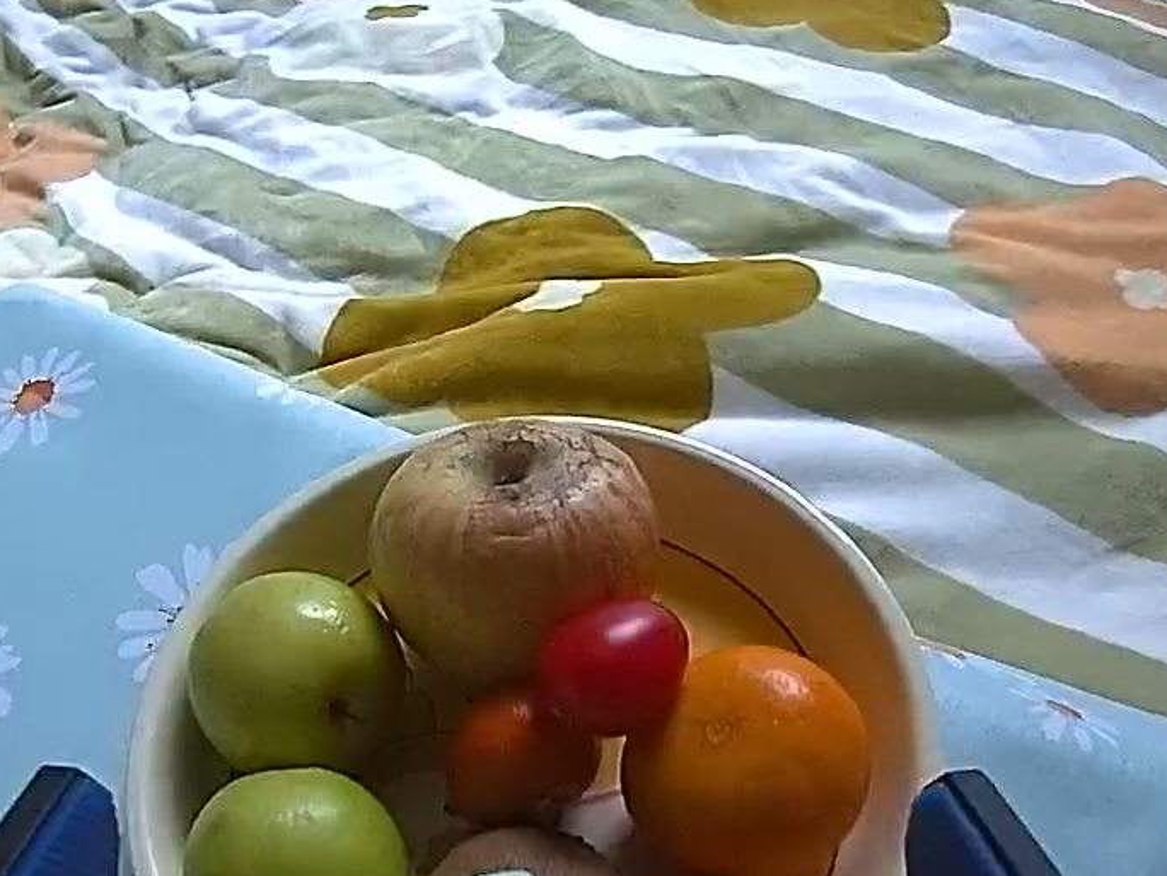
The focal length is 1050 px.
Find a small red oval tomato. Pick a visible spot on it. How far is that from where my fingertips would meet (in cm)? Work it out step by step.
Where the fingertips would meet: pixel (511, 789), depth ~ 12.9 cm
Small red oval tomato: pixel (608, 663), depth ~ 22.6 cm
Ahead = object depth - fingertip depth = 22.6 - 12.9 = 9.7 cm
Right of the fingertips ~ 2.2 cm
Down from the fingertips ~ -0.1 cm
Distance = sqrt(ahead**2 + right**2 + down**2) = sqrt(9.7**2 + 2.2**2 + (-0.1)**2) = 9.9 cm
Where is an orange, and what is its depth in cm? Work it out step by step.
Pixel: (751, 779)
Edges: (684, 866), (817, 666)
Span in pixels = sqrt((817 - 684)**2 + (866 - 666)**2) = 240 px
Physical span ~ 5.4 cm
Depth = focal length * physical span / span in pixels = 1050 * 5.4 / 240 = 23.6 cm
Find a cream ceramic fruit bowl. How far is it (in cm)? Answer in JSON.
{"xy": [751, 562], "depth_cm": 29.1}
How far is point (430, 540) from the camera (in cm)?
24.5
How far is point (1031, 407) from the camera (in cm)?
56.1
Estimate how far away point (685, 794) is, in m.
0.220
